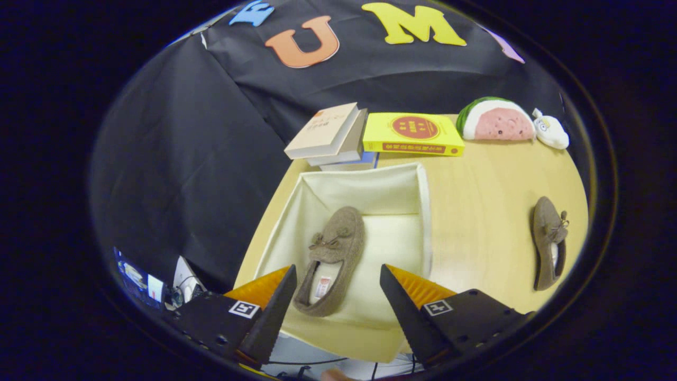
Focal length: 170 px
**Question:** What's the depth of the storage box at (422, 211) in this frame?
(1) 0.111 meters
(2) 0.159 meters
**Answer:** (2) 0.159 meters

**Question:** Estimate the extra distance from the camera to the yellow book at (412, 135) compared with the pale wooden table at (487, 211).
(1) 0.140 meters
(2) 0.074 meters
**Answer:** (1) 0.140 meters

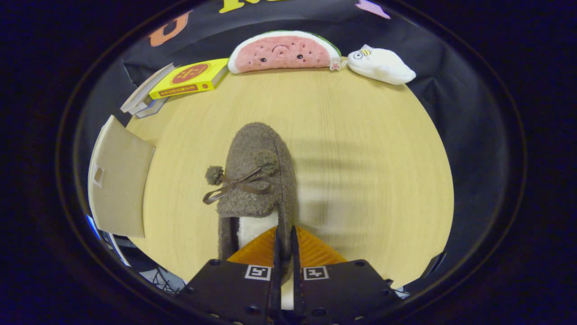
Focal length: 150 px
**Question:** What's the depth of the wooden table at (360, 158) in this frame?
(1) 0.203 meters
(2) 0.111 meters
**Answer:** (1) 0.203 meters

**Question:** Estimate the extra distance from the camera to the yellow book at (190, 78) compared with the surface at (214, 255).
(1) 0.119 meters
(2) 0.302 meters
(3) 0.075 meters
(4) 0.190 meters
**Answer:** (1) 0.119 meters

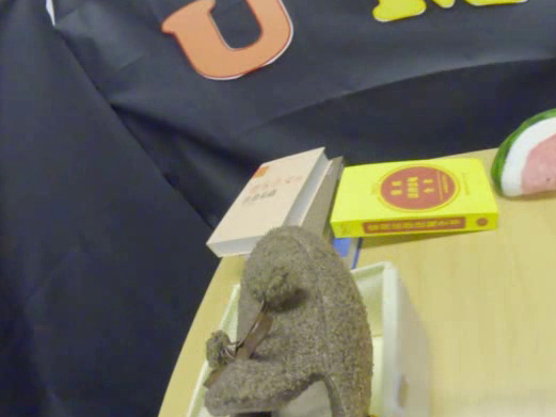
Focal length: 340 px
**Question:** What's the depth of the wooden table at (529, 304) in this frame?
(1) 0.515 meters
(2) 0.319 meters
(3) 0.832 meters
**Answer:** (2) 0.319 meters

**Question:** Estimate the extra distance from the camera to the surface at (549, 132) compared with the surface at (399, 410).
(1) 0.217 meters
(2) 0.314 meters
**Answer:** (1) 0.217 meters

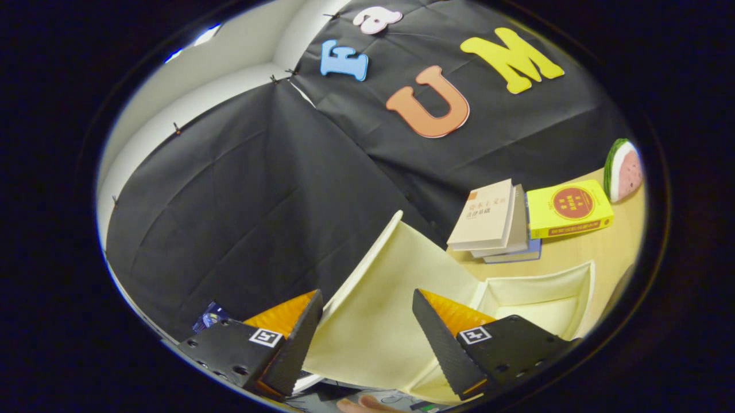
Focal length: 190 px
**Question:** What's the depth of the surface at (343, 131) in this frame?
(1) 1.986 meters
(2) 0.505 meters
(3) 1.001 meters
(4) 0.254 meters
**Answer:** (3) 1.001 meters

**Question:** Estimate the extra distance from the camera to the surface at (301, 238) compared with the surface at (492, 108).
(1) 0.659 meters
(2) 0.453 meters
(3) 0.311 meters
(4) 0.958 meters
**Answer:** (3) 0.311 meters

